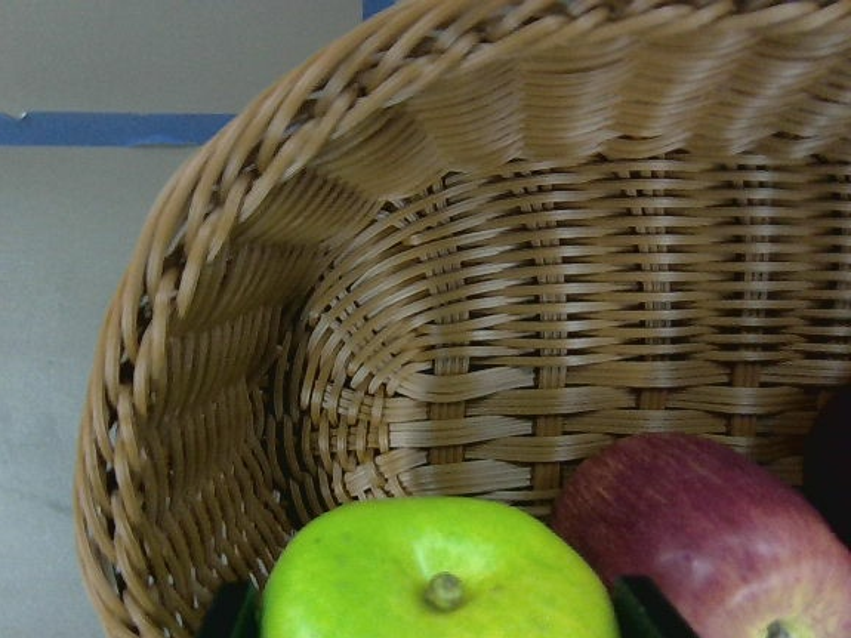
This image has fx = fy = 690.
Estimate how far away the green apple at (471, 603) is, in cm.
13.8
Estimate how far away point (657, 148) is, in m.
0.206
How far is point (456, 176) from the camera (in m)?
0.208
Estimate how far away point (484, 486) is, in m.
0.229
